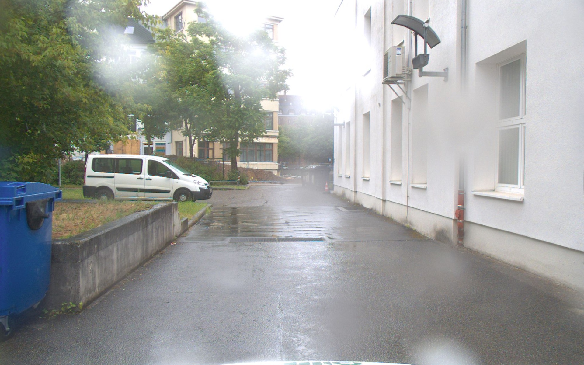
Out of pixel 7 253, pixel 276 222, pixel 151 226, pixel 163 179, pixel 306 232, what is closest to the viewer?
pixel 7 253

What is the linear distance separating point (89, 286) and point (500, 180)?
23.5 feet

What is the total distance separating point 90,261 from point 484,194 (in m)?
6.42

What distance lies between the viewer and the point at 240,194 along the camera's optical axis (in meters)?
24.8

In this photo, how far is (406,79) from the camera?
12.7m

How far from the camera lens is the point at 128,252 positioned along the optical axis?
682 cm

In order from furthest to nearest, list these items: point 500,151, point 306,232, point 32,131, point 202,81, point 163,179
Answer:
point 202,81 > point 163,179 > point 306,232 > point 32,131 > point 500,151

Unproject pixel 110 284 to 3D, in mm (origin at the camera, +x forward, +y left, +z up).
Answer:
(5979, 2268, -1214)

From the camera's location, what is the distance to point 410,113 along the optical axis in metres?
12.5

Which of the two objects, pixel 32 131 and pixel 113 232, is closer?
pixel 113 232

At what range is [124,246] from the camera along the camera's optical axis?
6.66 m

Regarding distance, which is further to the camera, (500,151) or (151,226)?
(500,151)

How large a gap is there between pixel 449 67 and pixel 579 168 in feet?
14.3

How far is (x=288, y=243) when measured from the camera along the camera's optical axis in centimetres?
1012

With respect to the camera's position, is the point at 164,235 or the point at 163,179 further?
the point at 163,179

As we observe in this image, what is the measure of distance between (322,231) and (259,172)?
145 feet

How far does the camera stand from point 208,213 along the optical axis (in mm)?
16503

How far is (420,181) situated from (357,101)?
25.0ft

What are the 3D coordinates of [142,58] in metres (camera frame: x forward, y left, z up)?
(9.49, 2.98, 2.23)

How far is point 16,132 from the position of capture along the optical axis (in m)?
9.79

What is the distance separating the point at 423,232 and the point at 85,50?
8.14m

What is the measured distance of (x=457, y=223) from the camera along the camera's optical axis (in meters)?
9.74

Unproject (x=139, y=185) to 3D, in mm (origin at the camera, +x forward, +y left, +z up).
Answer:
(18803, 6026, -235)
